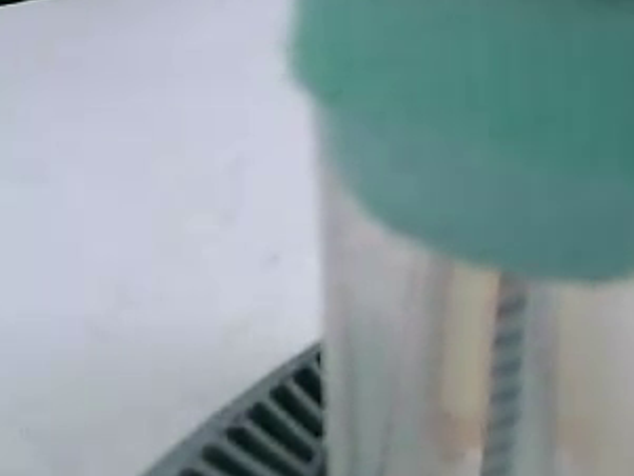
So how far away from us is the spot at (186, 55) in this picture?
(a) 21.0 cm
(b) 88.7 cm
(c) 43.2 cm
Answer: (c)
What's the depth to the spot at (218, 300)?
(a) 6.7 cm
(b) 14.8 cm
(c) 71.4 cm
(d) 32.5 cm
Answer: (d)
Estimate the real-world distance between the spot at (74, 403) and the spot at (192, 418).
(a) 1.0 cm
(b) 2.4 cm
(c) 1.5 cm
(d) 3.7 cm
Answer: (d)
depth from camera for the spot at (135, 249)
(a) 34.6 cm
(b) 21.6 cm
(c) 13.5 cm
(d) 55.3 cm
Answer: (a)
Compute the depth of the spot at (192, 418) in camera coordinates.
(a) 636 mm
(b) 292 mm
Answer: (b)
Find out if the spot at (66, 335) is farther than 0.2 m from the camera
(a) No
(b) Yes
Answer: (b)
